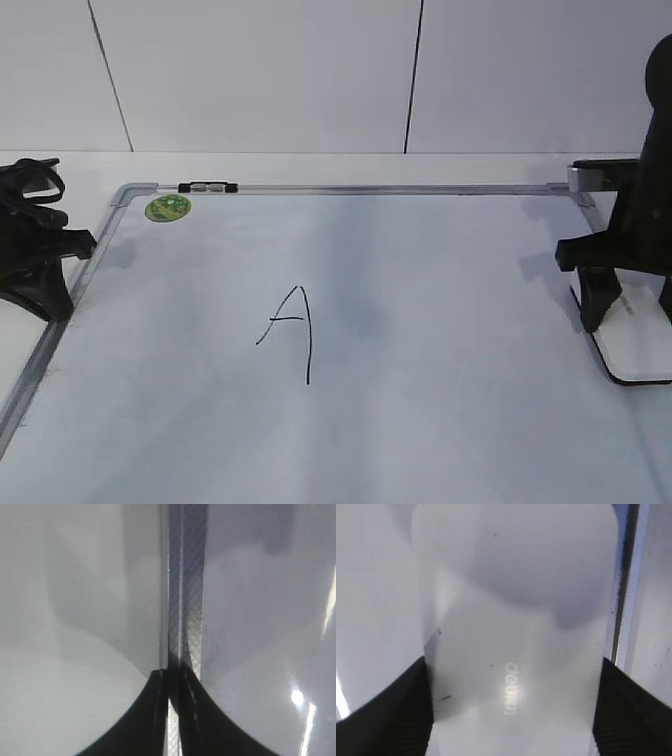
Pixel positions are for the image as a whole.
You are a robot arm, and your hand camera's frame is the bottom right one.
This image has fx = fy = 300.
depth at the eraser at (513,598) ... 9.5 cm
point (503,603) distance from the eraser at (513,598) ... 0.4 cm
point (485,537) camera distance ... 8.8 cm
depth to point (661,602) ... 15.3 cm
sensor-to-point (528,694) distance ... 10.9 cm
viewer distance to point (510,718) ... 11.4 cm
